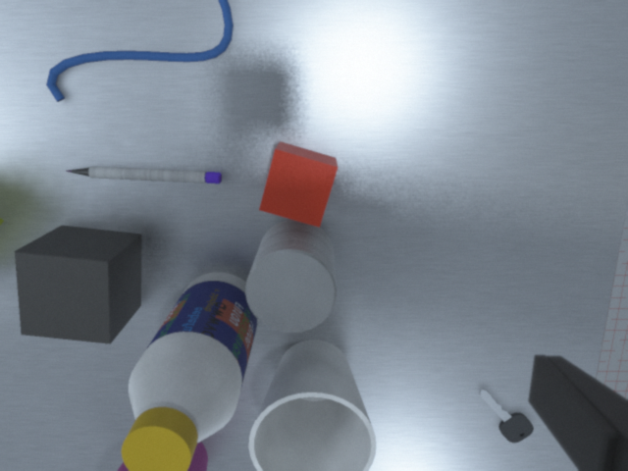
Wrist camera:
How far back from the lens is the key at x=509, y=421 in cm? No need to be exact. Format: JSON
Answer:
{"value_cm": 36}
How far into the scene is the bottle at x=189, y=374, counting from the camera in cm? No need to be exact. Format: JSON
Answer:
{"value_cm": 23}
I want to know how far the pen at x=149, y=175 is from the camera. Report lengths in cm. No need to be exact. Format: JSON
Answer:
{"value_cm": 31}
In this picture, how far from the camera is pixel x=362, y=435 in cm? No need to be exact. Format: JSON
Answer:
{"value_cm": 30}
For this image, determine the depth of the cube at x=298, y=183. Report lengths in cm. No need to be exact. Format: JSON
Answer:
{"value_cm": 28}
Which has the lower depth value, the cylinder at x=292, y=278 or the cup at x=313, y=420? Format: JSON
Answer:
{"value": "cylinder"}
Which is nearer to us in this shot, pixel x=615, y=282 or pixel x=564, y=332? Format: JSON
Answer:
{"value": "pixel x=564, y=332"}
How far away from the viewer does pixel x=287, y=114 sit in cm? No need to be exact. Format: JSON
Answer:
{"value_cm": 30}
